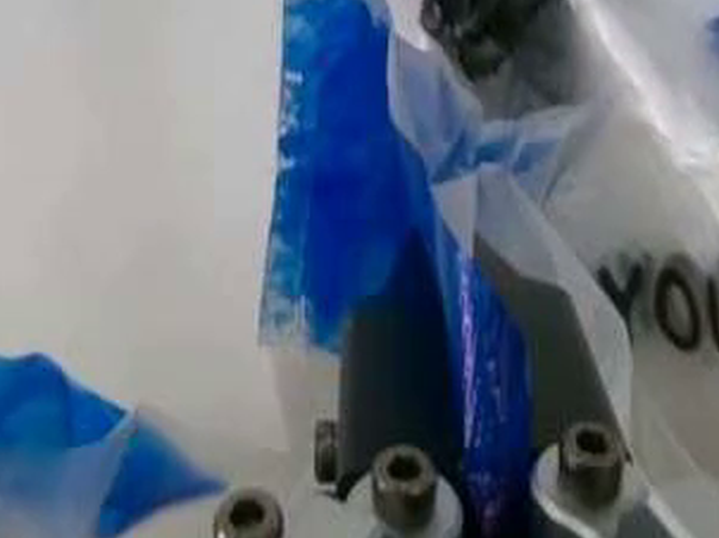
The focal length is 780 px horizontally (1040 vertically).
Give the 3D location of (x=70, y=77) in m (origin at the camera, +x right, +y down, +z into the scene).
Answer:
(-0.201, -0.100, 0.538)

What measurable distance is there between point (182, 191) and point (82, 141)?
0.280 feet

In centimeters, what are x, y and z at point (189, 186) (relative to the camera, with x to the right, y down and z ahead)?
(-11.4, -4.2, 52.0)

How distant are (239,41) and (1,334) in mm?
322

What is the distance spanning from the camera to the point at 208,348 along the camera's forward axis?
1.817 feet

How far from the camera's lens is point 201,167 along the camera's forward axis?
51.1 cm

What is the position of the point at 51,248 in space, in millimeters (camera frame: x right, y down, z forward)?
(-236, -12, 592)

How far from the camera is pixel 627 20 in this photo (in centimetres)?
34.0

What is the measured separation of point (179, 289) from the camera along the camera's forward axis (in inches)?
21.62

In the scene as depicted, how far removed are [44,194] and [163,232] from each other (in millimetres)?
108

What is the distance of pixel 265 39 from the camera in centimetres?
46.5

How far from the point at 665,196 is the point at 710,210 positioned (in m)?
0.020

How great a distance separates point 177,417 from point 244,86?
0.689 ft

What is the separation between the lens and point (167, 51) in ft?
1.629

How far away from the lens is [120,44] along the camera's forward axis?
0.510 meters

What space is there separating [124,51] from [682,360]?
1.210 ft

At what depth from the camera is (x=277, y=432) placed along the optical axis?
1.808ft

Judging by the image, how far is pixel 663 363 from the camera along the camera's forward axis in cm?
35.2
